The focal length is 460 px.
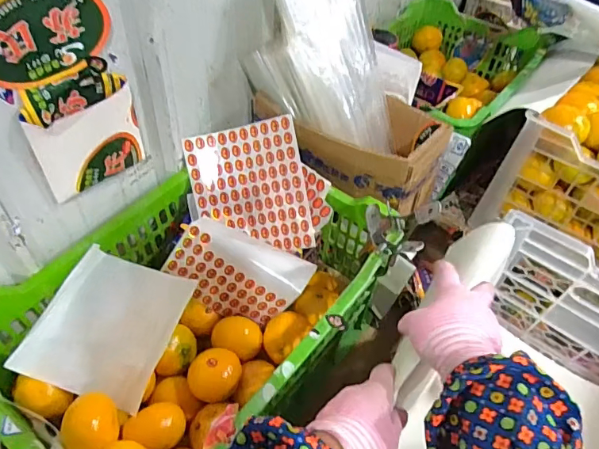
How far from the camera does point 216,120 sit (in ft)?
2.29

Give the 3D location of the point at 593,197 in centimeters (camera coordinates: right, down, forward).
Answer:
(42.1, -3.9, 66.9)

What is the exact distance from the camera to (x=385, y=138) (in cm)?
71.7

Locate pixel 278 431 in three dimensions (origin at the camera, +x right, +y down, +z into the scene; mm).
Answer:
(-15, 149, 331)

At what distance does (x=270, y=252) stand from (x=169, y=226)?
17.2 centimetres

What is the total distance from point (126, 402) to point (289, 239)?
0.29 meters

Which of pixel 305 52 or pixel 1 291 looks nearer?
pixel 1 291

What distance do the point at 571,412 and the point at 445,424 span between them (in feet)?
0.29

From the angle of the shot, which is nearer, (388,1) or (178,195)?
(178,195)

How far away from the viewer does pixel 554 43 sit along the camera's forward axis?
961 mm

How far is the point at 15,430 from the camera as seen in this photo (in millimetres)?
436

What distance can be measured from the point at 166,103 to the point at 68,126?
12.9cm

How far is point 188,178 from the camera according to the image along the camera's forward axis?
67.0 centimetres

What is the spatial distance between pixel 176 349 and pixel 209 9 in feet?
1.40

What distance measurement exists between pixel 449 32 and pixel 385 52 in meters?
0.48

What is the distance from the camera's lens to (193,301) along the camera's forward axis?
0.62 m

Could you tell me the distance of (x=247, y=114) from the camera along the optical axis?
0.75 metres

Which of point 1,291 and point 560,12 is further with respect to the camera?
point 560,12

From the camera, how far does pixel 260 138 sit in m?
0.65

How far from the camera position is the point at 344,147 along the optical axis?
66.0 centimetres

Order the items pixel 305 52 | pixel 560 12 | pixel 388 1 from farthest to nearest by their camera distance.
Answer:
pixel 388 1 > pixel 560 12 > pixel 305 52

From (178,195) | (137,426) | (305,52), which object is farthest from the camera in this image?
(178,195)

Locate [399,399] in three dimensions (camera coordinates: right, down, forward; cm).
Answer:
(9.3, 16.3, 43.0)
